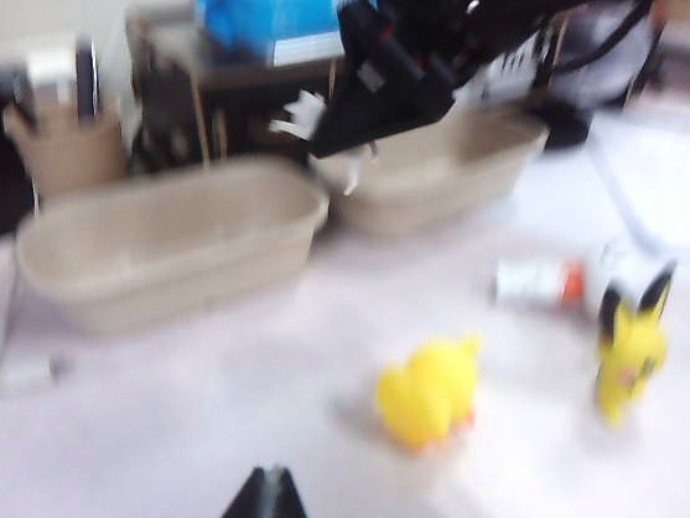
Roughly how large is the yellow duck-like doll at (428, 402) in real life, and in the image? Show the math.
Real span ≈ 4.6 cm
Opposite edges: (428, 342), (428, 445)
Span in the image = 445 - 342 = 103 px
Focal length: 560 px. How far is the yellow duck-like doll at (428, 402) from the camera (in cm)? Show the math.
Distance = focal length · real span / span in the image = 560 · 4.6 / 103 = 25.0 cm
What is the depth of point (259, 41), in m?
0.41
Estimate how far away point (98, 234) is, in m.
0.38
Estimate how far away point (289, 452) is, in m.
0.26
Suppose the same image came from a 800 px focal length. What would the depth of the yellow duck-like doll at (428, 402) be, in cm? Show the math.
Distance = focal length · real span / span in the image = 800 · 4.6 / 103 = 35.7 cm
